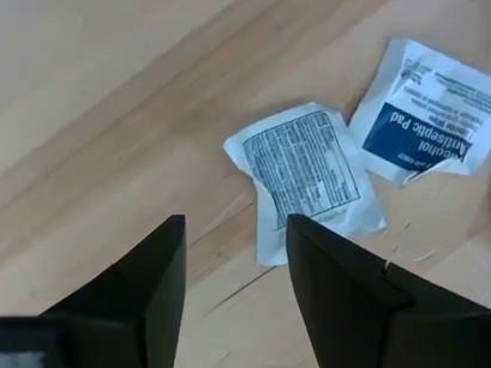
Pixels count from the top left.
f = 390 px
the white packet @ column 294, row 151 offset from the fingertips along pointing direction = 3.7 centimetres
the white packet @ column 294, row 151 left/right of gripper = right
